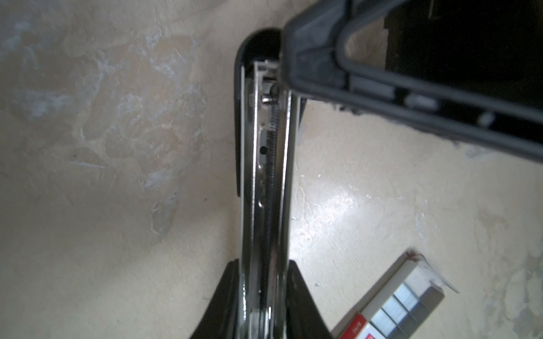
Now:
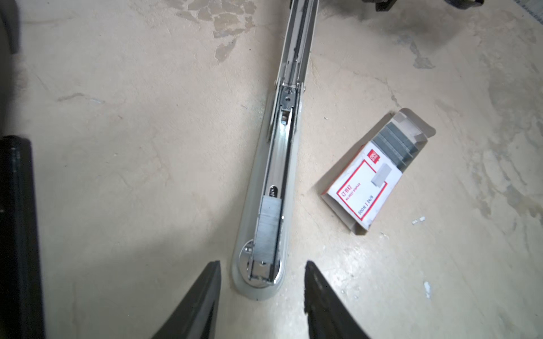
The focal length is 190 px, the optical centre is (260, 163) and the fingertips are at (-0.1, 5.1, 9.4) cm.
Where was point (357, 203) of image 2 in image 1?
out of view
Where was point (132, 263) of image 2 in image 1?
out of view
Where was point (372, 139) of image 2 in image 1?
[371, 319]
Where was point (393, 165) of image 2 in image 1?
out of view
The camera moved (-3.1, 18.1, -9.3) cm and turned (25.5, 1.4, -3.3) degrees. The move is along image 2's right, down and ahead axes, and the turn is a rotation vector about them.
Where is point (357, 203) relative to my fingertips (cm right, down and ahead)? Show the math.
Match in image 1: out of view, so can't triangulate
Depth by eye ≈ 14.8 cm
Right of the camera ≈ 7.6 cm
Down from the camera ≈ 2.9 cm
Offset = (right, down, depth) - fingertips = (7.6, 2.9, 14.8) - (-0.1, 5.1, 9.4) = (7.7, -2.2, 5.4) cm
Is that point where the fingertips would close? no
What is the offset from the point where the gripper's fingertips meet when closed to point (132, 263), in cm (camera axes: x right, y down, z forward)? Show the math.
Match in image 1: out of view, so can't triangulate
Depth by eye ≈ 12.3 cm
Right of the camera ≈ -8.3 cm
Down from the camera ≈ 6.1 cm
Offset = (right, down, depth) - fingertips = (-8.3, 6.1, 12.3) - (-0.1, 5.1, 9.4) = (-8.2, 1.0, 2.9) cm
Is that point where the fingertips would close? no
